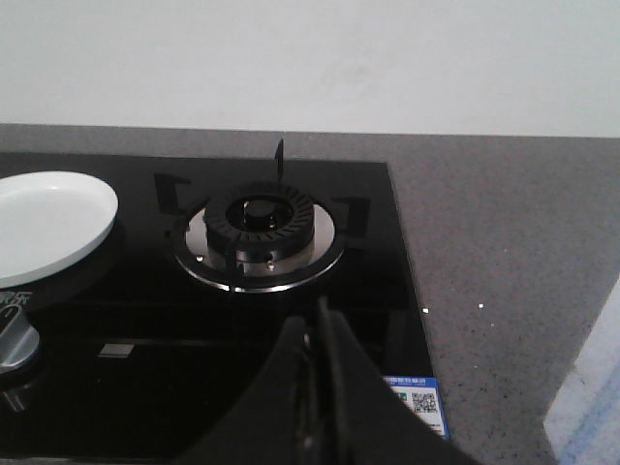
Measured against the claw, the silver knob lies left.
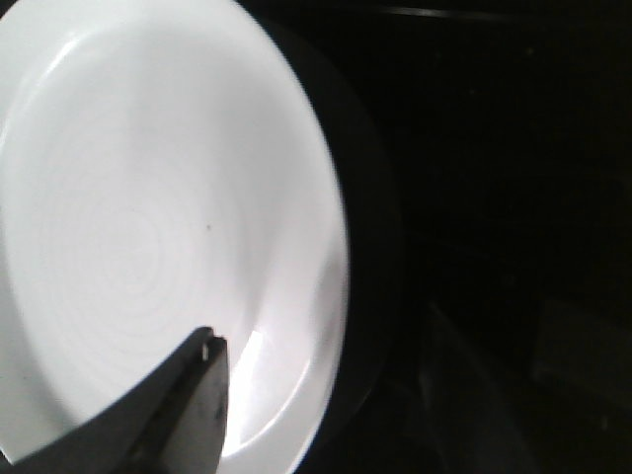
Measured against the claw, the plate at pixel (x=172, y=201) lies left.
